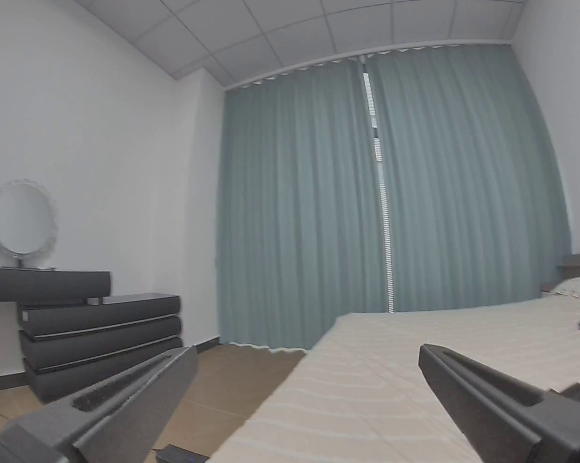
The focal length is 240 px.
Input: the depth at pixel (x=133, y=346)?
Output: roughly 1.47 metres
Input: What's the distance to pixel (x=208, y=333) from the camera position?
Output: roughly 2.19 metres
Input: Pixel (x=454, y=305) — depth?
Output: roughly 1.60 metres
